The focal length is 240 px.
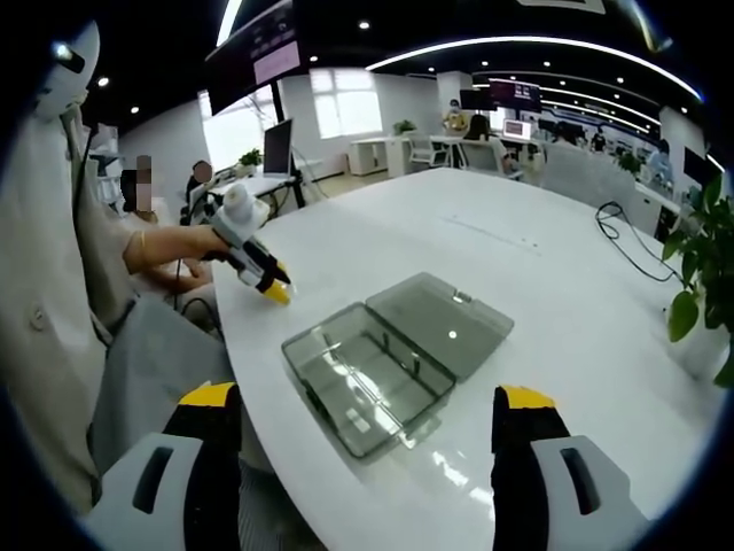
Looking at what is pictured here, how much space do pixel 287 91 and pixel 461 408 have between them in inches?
213.37

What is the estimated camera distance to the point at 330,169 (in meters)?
4.758

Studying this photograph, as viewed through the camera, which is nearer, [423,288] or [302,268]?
[423,288]

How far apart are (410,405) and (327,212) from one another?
2.160 ft

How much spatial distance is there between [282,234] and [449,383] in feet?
1.991

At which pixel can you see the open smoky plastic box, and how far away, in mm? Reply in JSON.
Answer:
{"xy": [365, 382], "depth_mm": 261}

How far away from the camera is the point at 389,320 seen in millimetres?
298

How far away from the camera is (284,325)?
0.357 m

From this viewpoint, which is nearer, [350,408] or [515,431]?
[515,431]

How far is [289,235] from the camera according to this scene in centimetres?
65.2

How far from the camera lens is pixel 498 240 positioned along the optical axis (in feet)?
1.575

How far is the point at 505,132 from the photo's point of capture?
6.768 feet

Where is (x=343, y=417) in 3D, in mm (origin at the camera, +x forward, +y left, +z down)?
(228, 26, 145)

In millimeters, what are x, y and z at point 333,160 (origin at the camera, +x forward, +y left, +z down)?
(4686, 738, -2562)

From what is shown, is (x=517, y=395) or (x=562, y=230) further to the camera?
(x=562, y=230)

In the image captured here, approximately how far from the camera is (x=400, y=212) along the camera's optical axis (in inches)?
26.37

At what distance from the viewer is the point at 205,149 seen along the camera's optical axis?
10.739ft

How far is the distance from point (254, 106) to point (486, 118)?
410.0 centimetres
